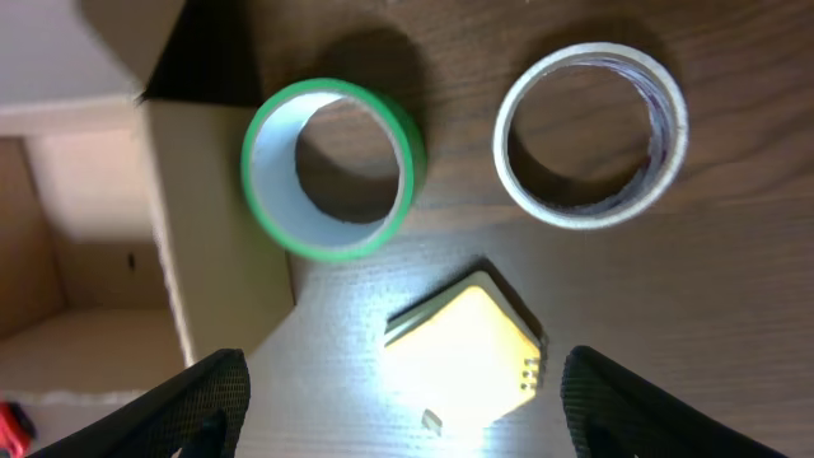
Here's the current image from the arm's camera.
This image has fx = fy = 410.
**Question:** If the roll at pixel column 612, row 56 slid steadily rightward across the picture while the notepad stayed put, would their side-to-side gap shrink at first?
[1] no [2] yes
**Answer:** [1]

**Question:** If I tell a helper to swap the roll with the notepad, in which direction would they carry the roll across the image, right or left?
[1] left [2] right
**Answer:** [1]

